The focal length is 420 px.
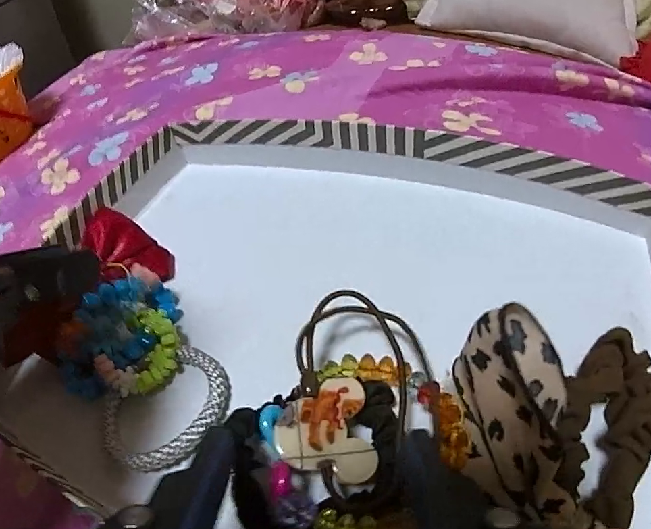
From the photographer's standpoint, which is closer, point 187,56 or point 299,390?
point 299,390

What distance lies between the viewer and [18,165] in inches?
16.67

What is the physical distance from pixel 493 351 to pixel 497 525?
0.168 ft

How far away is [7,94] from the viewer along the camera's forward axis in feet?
1.411

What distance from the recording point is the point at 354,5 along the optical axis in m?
0.684

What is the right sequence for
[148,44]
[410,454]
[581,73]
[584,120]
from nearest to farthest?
1. [410,454]
2. [584,120]
3. [581,73]
4. [148,44]

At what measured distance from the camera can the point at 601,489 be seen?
0.322ft

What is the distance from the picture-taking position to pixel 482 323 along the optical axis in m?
0.110

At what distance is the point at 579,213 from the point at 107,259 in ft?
0.872

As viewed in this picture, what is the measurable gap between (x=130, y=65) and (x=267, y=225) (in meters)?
0.615

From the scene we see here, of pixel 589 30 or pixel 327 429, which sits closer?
pixel 327 429

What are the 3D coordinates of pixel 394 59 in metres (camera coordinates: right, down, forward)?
(0.075, -0.227, 0.410)

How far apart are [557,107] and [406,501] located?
0.364 meters

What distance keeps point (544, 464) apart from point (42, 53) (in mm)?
1592

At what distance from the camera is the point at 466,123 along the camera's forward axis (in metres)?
0.301

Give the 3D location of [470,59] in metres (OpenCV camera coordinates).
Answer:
(0.154, -0.225, 0.388)

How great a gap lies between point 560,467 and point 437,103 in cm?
30.8

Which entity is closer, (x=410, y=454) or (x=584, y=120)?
(x=410, y=454)

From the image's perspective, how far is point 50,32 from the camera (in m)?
1.020

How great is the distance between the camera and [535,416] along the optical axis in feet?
0.311

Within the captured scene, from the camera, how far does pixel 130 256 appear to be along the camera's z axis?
209 mm

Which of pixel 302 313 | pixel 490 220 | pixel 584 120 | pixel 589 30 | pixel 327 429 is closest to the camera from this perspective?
pixel 327 429

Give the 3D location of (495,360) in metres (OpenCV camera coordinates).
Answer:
(0.047, 0.025, 0.105)
